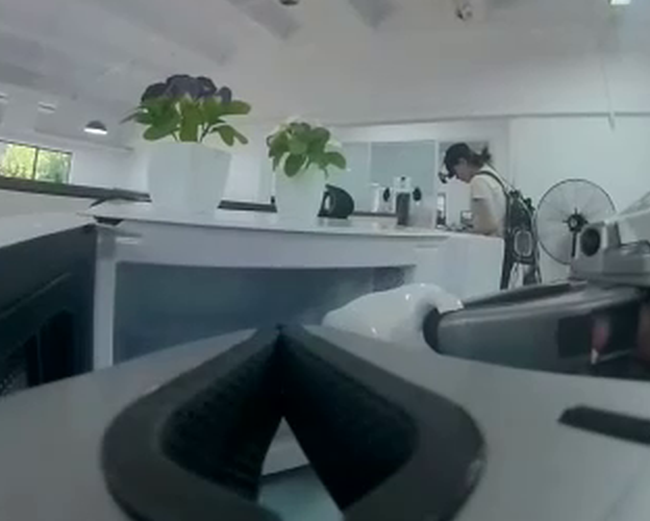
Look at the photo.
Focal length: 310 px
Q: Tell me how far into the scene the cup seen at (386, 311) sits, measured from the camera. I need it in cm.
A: about 20.6 cm
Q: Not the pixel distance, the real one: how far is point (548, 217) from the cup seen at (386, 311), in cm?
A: about 335.5 cm
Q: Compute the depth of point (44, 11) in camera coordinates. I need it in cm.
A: about 220.0 cm
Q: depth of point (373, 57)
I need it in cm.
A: about 346.2 cm
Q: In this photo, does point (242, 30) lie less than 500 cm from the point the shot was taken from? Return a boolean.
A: true
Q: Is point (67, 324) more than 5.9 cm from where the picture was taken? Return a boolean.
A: true
